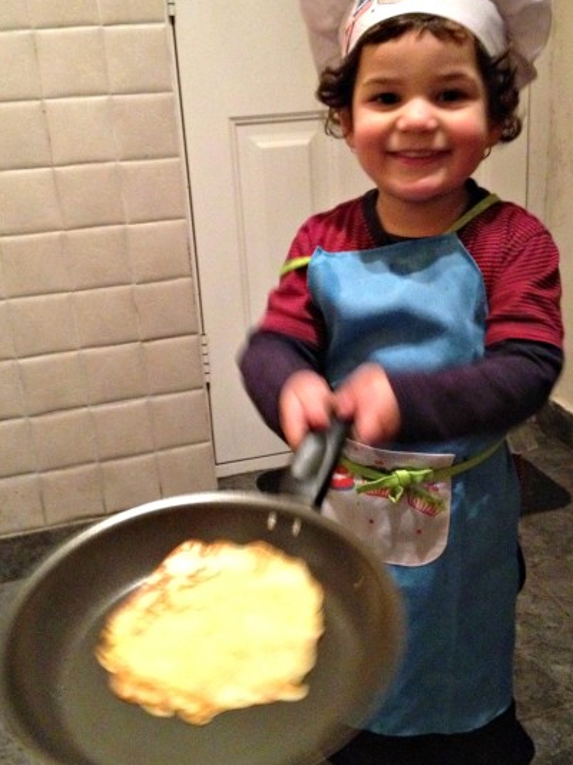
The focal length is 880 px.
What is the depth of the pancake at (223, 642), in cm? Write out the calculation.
Opposite edges: (101, 633), (323, 631)
Physical size ≈ 17.6 cm
Size in the image = sqrt((323 - 101)^2 + (633 - 631)^2) = 222 px
Depth = focal length * physical size / size in the image = 880 * 17.6 / 222 = 69.8 cm
